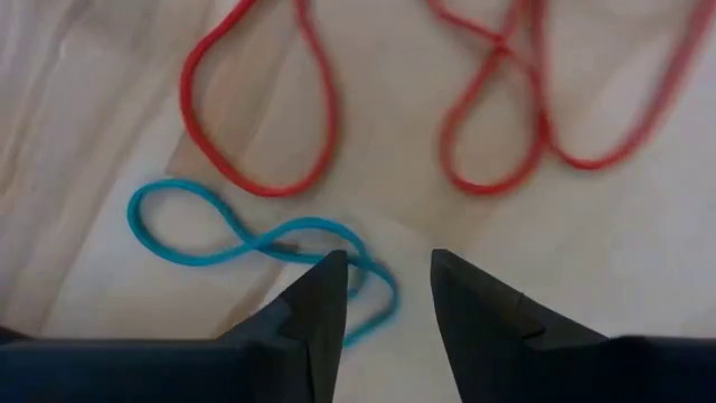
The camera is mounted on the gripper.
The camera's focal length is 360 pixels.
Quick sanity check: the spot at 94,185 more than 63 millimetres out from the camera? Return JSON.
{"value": true}

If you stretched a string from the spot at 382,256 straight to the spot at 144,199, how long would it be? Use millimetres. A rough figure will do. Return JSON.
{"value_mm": 72}

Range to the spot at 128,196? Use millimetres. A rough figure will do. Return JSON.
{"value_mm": 104}

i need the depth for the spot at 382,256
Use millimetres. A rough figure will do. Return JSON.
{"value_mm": 114}

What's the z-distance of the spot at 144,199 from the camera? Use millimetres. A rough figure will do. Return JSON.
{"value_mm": 104}

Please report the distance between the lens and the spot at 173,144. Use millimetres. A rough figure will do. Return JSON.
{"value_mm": 97}

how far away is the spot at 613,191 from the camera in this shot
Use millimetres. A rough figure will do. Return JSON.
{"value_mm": 107}

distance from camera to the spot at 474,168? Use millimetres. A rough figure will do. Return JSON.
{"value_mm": 102}

